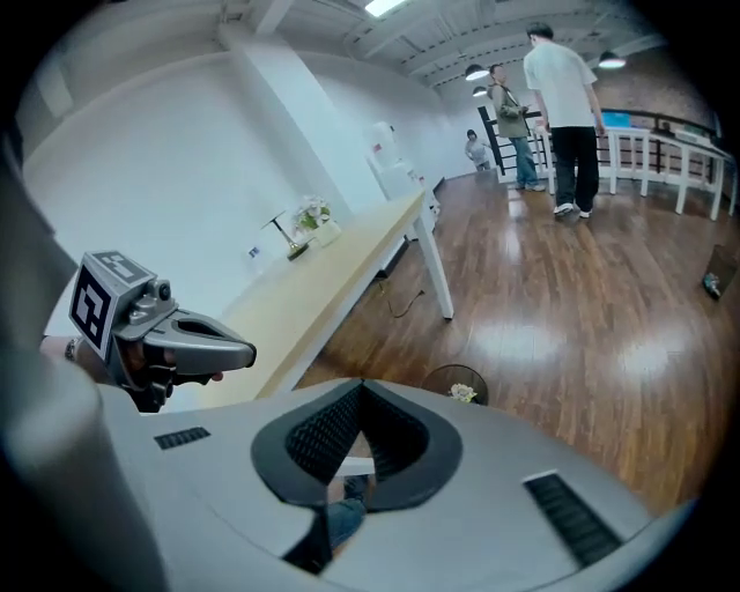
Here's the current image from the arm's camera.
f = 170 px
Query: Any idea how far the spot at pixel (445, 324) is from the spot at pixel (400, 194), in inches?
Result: Estimated: 54.8 in.
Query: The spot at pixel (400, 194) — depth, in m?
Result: Its depth is about 1.659 m.
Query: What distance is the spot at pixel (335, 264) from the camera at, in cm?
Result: Maybe 46.4 cm.
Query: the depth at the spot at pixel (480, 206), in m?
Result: Depth: 1.842 m.
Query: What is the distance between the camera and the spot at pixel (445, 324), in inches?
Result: Roughly 39.6 in.
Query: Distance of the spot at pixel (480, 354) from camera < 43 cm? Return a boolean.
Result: false
